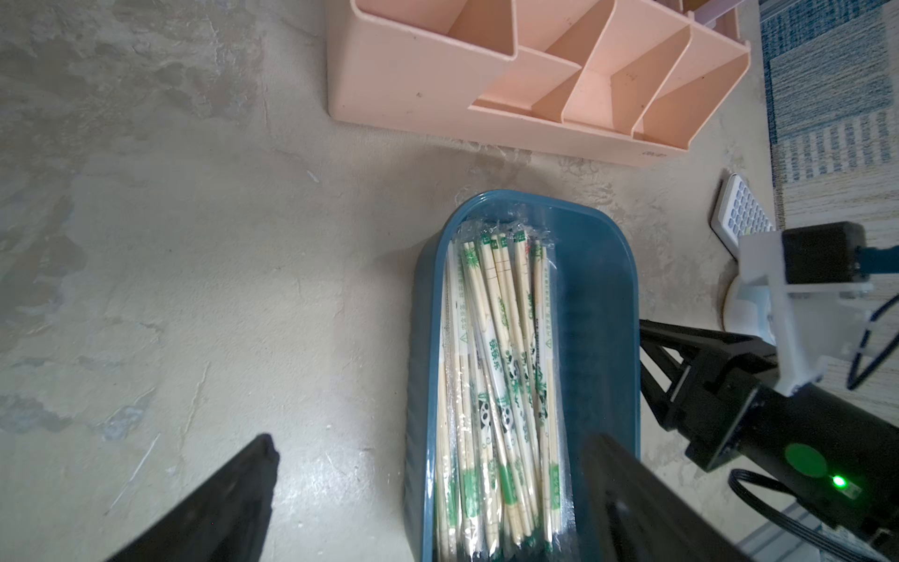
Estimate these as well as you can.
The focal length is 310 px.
sideways move to the paired disposable chopsticks seen at (501, 369) ... 5 centimeters to the right
